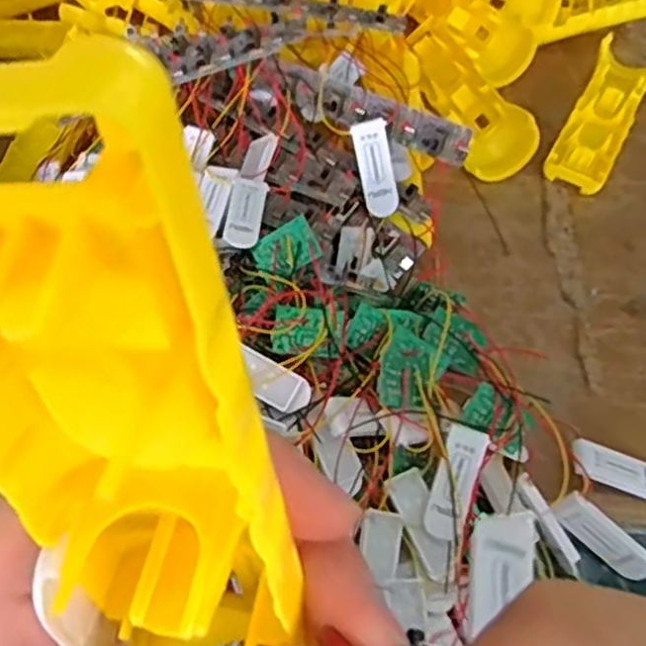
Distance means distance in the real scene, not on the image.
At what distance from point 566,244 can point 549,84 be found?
17.1cm

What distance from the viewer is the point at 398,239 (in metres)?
0.467

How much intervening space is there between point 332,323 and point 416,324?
0.062m

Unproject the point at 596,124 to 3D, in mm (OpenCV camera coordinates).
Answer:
(196, -143, 569)

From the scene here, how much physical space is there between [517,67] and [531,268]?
0.185 meters

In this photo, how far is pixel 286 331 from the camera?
0.377 m

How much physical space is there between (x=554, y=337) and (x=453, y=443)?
0.140 meters

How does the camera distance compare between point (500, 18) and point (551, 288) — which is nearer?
point (551, 288)

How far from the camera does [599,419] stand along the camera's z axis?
0.453 metres

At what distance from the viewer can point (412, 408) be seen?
37.7cm

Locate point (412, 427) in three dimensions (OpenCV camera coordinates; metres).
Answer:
(0.044, 0.054, 0.375)

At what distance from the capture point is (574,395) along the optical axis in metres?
0.459

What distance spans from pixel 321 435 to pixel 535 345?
0.183m

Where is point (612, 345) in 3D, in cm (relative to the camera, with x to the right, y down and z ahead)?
(18.0, 1.6, 48.3)

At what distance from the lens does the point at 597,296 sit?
50.4cm

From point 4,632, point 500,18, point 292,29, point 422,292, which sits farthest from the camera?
point 500,18

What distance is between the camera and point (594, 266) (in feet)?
1.696

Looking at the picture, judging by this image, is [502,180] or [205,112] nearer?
[205,112]

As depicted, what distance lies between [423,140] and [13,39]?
0.409 metres

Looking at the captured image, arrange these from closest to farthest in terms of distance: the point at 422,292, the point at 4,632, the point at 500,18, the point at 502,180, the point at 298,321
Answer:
the point at 4,632 → the point at 298,321 → the point at 422,292 → the point at 502,180 → the point at 500,18

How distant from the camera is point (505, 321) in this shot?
48.8cm

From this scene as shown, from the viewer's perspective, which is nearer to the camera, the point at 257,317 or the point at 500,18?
the point at 257,317

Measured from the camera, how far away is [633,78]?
613 millimetres
